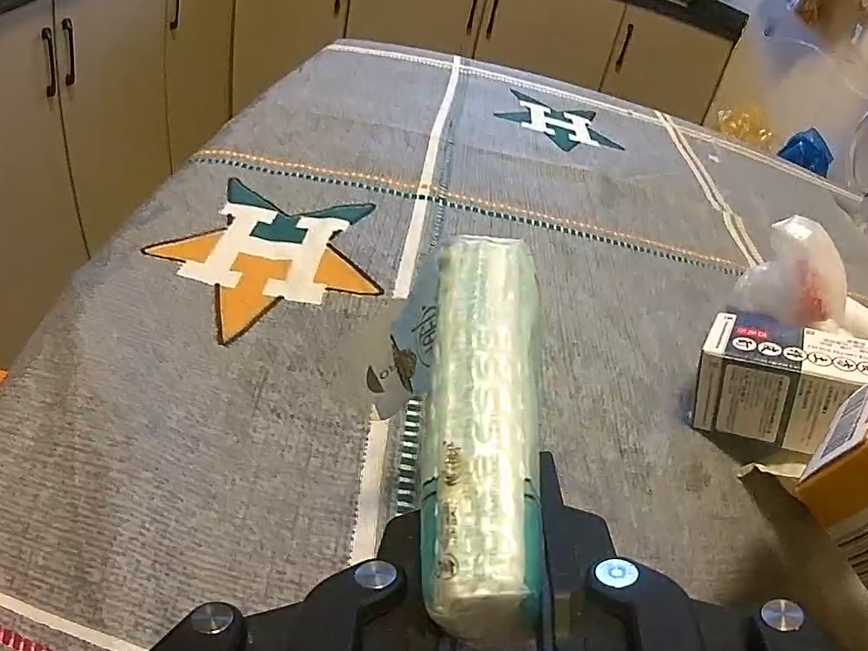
**Question:** the long pale green plastic-wrapped packet how wide
**Answer:** 0.018 meters

**Question:** Compute the depth of the long pale green plastic-wrapped packet in camera coordinates.
**Answer:** 0.070 meters

**Question:** How far is the box near [774, 381] located from the long pale green plastic-wrapped packet near [482, 542]?
**Answer:** 0.142 meters

**Question:** distance from camera to the box near [774, 381]?
**Answer:** 0.171 meters

